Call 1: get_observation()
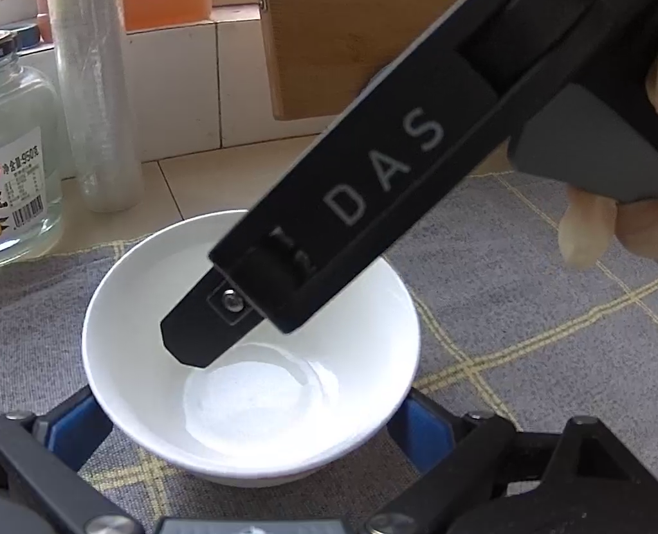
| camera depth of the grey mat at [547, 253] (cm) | 30 |
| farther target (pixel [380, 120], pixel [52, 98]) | pixel [52, 98] |
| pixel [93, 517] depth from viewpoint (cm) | 6 |
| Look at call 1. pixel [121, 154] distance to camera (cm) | 29 |
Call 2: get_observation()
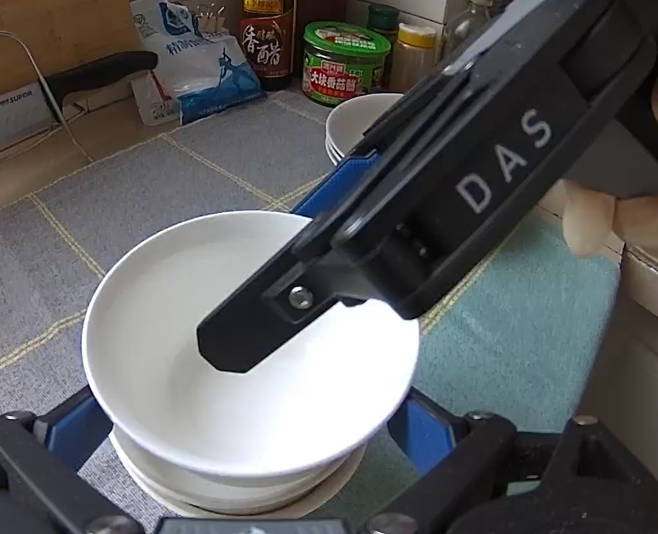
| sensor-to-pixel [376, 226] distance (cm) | 8 |
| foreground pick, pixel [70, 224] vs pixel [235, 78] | pixel [70, 224] |
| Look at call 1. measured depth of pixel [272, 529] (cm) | 6 |
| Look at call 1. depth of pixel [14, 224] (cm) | 23 |
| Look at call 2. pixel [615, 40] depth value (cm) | 7 |
